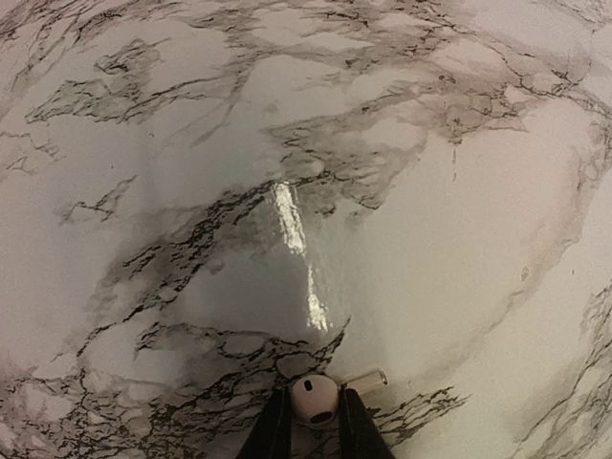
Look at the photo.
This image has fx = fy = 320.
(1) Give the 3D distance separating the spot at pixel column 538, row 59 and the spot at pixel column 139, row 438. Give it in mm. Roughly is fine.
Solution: 259 millimeters
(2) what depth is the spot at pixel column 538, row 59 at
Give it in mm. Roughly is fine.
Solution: 131 millimeters
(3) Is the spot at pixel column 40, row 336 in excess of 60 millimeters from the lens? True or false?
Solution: true
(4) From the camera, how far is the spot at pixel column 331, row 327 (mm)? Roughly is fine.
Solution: 103 millimeters
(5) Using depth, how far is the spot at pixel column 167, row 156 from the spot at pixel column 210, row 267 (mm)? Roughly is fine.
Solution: 43 millimeters
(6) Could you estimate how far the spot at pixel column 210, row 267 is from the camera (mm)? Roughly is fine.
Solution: 102 millimeters
